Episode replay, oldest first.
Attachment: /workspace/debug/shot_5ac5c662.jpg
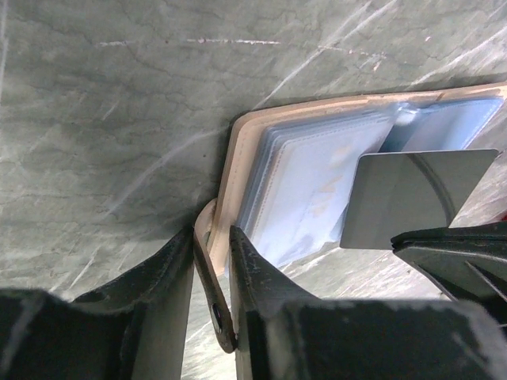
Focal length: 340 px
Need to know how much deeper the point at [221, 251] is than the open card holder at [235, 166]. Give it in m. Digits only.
0.037
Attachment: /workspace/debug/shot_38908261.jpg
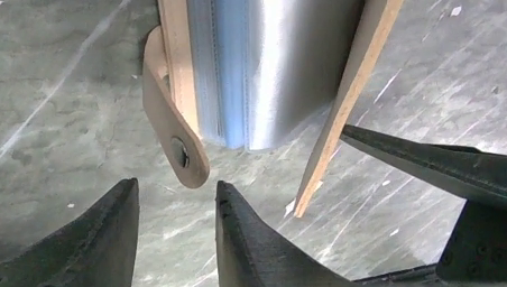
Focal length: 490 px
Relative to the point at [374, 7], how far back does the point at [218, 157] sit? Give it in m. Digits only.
0.069
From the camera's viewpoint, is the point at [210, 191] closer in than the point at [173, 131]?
No
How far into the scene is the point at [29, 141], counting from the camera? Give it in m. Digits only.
0.167
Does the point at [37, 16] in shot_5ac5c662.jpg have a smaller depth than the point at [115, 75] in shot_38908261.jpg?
Yes
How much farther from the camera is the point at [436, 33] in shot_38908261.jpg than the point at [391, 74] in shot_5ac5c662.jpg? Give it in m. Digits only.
0.121
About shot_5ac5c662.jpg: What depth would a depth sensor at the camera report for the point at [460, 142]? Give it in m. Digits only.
0.189
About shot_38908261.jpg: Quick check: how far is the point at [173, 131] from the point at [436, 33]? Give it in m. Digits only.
0.169
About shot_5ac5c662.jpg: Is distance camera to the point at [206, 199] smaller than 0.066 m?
No
